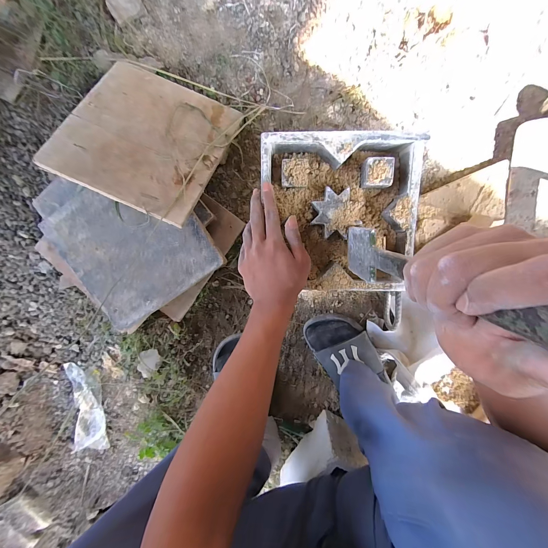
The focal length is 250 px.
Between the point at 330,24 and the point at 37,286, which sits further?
the point at 37,286

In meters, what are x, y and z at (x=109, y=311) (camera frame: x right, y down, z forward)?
(-0.306, 0.070, 0.471)

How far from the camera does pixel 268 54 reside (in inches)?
18.36

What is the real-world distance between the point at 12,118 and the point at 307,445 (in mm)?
888

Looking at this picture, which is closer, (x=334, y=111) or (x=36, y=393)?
(x=334, y=111)

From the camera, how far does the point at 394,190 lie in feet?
1.300

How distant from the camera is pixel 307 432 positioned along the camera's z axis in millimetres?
558

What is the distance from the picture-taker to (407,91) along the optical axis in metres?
0.460

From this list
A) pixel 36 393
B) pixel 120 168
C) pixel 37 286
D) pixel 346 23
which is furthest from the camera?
pixel 36 393

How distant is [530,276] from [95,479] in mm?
885

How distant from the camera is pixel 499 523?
123 millimetres

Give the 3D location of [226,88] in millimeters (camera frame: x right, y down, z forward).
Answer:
(-90, -351, 477)

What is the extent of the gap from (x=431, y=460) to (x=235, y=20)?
0.684 m

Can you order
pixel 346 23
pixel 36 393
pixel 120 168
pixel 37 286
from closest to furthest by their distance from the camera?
pixel 120 168
pixel 346 23
pixel 37 286
pixel 36 393

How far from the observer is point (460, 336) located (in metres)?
0.154

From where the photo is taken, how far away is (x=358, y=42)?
0.452 metres

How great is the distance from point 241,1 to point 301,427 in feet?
2.795

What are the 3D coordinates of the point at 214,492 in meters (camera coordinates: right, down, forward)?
(-0.053, 0.196, 0.226)

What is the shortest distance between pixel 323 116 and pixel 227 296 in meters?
0.400

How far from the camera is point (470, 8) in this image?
0.422 metres

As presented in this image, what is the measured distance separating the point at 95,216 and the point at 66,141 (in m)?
0.120

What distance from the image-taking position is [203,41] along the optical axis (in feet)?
1.536

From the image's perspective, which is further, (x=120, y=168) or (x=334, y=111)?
(x=334, y=111)
